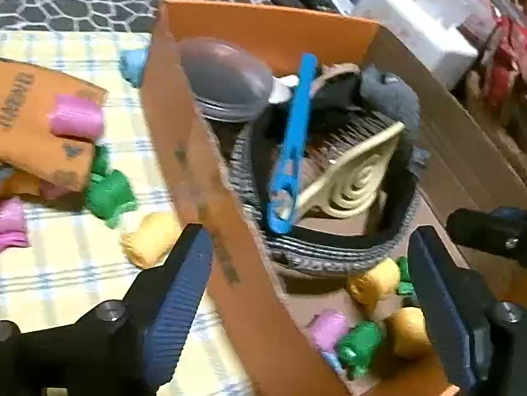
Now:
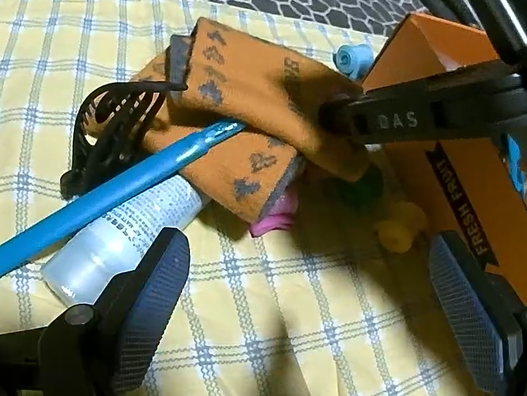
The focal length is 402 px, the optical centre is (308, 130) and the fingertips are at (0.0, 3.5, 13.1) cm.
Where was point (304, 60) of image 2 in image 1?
[42, 73]
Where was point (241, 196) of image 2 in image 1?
out of view
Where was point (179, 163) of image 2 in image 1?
out of view
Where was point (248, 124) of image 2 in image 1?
out of view
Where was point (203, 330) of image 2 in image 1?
out of view
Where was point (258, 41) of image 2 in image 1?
[1, 62]
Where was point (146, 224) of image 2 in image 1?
out of view
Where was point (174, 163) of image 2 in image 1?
out of view
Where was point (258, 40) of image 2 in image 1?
[1, 61]
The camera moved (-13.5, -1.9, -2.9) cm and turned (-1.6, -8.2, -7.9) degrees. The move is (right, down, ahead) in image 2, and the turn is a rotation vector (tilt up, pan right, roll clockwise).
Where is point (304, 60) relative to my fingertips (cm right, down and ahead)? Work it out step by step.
In image 1: (42, 73)
Lens distortion: too large to triangulate
Estimated depth ≈ 27.5 cm
Right of the camera = (x - centre x) * depth / focal length = (304 - 308) * 27.5 / 402 = -0.3 cm
Down from the camera = (y - centre y) * depth / focal length = (60 - 130) * 27.5 / 402 = -4.8 cm
From the fingertips = (right, down, depth) - fingertips = (-0.3, -4.8, 27.5) - (0.0, 3.5, 13.1) = (-0.3, -8.3, 14.4) cm
Between the fingers? no
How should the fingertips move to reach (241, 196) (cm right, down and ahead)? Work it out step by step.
In image 1: out of view, so can't triangulate
Estimated depth ≈ 18.9 cm
Right of the camera = (x - centre x) * depth / focal length = (241 - 308) * 18.9 / 402 = -3.1 cm
Down from the camera = (y - centre y) * depth / focal length = (196 - 130) * 18.9 / 402 = 3.1 cm
From the fingertips = (right, down, depth) - fingertips = (-3.1, 3.1, 18.9) - (0.0, 3.5, 13.1) = (-3.1, -0.4, 5.8) cm
Between the fingers? no
